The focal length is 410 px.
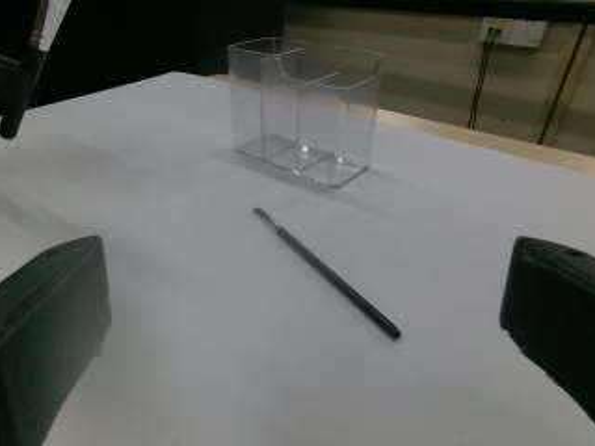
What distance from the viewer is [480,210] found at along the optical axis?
0.322 m

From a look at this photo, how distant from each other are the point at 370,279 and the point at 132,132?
332 millimetres

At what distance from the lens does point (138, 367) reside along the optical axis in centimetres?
19.5

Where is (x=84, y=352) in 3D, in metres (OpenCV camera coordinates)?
(-0.041, 0.025, 0.075)

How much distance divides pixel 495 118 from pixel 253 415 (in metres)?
1.495

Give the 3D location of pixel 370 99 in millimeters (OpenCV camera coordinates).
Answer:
(59, -101, 333)

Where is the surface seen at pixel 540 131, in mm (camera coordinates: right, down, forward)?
(791, -302, 1379)

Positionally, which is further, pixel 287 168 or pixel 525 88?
pixel 525 88

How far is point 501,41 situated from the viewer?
1.306 m

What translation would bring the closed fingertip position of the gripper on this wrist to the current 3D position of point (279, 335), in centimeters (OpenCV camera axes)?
(-1.0, 5.4, 10.3)

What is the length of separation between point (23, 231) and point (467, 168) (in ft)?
1.242

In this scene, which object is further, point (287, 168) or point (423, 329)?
point (287, 168)

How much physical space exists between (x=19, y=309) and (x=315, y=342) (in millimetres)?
170

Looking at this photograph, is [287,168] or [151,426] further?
[287,168]

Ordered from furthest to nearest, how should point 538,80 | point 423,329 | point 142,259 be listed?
point 538,80 > point 142,259 > point 423,329

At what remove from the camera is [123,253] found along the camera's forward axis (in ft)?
0.879

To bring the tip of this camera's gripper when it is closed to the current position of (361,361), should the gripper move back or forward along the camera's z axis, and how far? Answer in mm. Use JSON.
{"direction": "forward", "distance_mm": 92}

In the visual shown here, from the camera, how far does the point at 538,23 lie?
48.79 inches

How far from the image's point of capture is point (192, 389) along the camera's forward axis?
187mm

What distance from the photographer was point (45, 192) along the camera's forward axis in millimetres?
334

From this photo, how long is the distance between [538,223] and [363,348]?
18.5 centimetres

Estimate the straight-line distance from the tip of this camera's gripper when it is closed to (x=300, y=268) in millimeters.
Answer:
151

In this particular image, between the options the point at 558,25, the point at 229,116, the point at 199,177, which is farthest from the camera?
the point at 558,25

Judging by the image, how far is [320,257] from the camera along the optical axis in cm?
27.2

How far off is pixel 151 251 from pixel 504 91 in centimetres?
142.5

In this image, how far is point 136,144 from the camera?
42.1cm

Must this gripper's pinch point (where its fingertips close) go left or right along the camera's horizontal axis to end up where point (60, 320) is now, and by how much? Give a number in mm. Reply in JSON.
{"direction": "left", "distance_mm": 41}
